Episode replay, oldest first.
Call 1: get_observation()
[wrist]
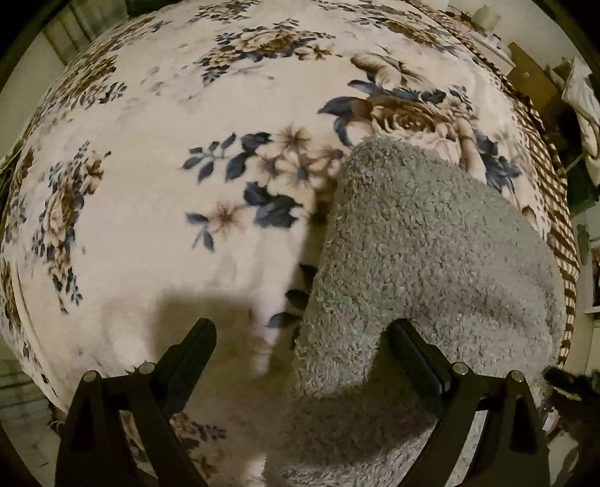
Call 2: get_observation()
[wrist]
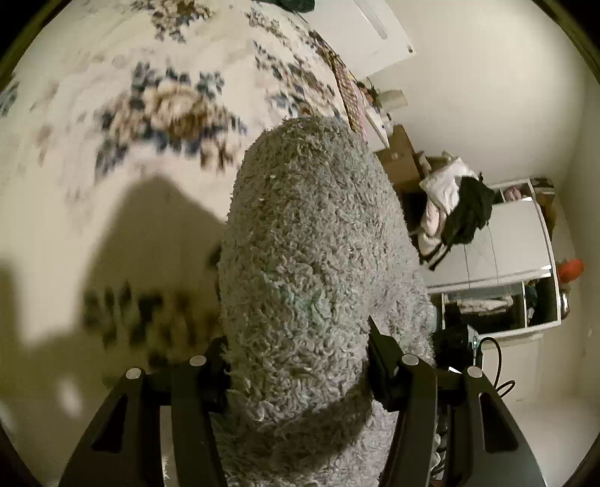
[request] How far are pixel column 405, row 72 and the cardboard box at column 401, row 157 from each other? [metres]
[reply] Estimated: 0.672 meters.
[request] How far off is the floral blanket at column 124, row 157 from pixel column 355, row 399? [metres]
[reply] ~0.278 meters
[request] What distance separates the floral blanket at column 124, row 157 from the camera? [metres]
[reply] Estimated at 0.172 meters.
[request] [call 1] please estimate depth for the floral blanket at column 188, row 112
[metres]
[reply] 0.208 meters.
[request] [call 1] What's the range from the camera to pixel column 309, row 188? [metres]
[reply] Estimated at 0.191 meters.
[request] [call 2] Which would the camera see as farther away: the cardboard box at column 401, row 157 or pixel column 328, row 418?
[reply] I'd go with the cardboard box at column 401, row 157.
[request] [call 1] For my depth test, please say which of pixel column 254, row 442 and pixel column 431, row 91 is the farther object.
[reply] Looks like pixel column 431, row 91.
